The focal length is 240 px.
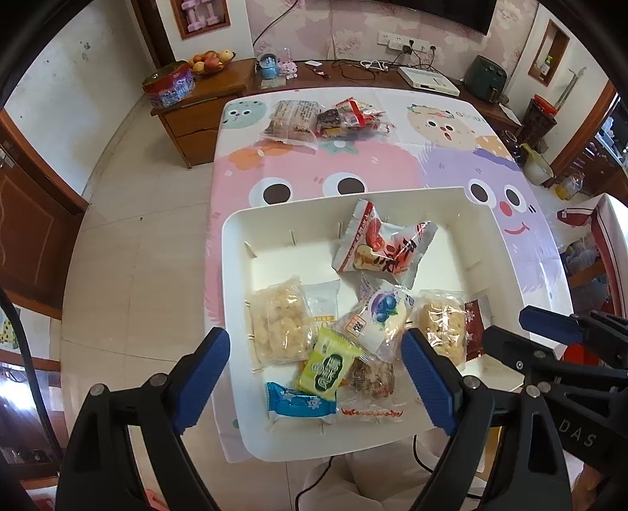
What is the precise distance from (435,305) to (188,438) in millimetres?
1069

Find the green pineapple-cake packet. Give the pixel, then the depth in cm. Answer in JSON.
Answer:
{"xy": [328, 368], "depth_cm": 22.3}

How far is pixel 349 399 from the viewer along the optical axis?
0.231 meters

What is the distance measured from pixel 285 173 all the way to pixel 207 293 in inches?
8.45

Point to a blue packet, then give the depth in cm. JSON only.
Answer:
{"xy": [299, 405], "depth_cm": 22.5}

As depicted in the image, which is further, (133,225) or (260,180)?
(133,225)

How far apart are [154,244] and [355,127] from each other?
1.147m

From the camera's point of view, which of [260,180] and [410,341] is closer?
[410,341]

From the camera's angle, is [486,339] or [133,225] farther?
[133,225]

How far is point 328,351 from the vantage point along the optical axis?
226mm

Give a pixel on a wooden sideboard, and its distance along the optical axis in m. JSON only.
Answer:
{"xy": [203, 105], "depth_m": 0.849}

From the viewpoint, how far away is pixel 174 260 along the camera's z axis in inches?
40.31

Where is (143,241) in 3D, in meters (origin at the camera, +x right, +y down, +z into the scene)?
(-0.917, -0.139, 1.071)

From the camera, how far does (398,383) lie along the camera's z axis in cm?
24.9

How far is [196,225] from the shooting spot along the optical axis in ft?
3.562

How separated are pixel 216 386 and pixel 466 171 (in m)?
0.534

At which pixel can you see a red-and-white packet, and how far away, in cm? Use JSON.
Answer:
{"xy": [383, 247], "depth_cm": 24.7}

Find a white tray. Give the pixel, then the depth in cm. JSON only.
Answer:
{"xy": [232, 276], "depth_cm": 23.2}

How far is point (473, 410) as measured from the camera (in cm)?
5.6

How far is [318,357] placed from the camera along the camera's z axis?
22.7 cm

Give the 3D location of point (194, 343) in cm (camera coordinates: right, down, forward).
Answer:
(-49.6, 32.3, 89.4)

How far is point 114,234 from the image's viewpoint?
1.100 m
